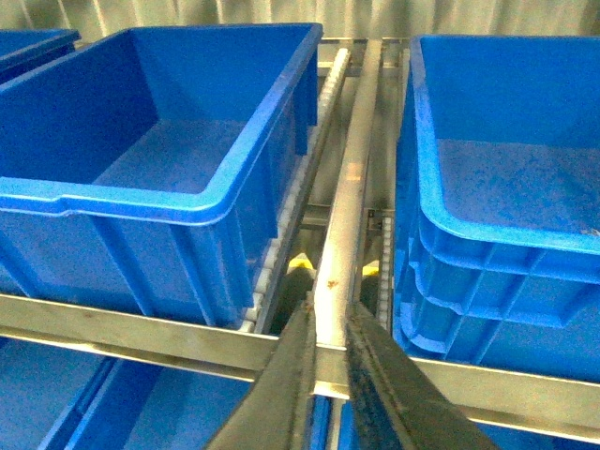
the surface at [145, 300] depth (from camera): 13.9 inches
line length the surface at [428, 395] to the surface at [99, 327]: 15.3 inches
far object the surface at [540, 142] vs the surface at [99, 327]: the surface at [540, 142]
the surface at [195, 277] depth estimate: 12.1 inches
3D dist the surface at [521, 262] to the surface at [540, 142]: 19.6 inches
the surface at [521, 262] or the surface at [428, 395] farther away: the surface at [521, 262]
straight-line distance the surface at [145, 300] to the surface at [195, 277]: 3.1 inches
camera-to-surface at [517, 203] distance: 20.4 inches
